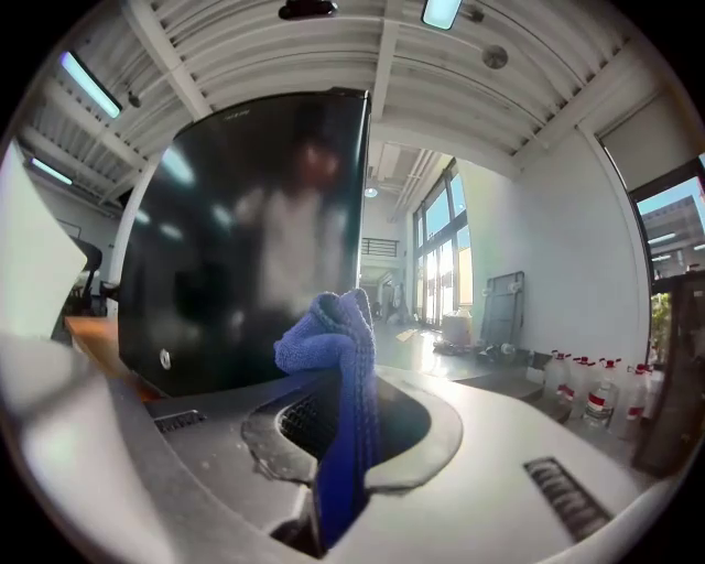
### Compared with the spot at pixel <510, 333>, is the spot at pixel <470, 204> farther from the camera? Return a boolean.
true

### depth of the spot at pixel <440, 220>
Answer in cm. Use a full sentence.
The z-distance from the camera to the spot at pixel <440, 220> is 439 centimeters.

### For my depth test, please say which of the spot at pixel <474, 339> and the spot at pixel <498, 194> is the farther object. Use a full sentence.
When the spot at pixel <474, 339> and the spot at pixel <498, 194> are compared by camera distance, the farther is the spot at pixel <474, 339>.

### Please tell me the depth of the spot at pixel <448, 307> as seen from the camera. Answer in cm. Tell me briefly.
The depth of the spot at pixel <448, 307> is 389 centimeters.

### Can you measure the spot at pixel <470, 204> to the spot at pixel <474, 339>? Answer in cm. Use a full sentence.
The straight-line distance between the spot at pixel <470, 204> and the spot at pixel <474, 339> is 243 centimeters.

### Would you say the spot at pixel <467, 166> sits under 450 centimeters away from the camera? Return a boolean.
true

